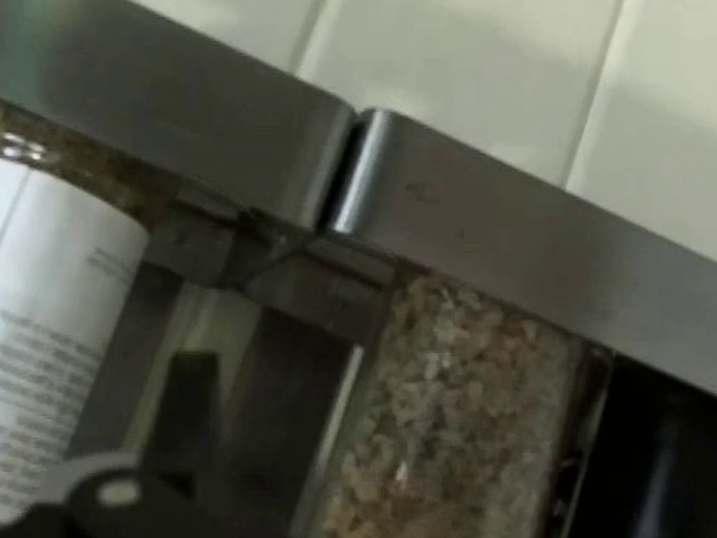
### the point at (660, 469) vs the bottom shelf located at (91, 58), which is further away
point at (660, 469)

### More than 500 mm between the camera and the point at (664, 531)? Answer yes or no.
No.

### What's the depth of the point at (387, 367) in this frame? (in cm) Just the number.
19.8

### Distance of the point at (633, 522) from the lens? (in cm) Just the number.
23.0

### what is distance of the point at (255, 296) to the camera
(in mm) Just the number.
257

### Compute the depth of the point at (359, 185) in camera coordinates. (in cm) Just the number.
18.5

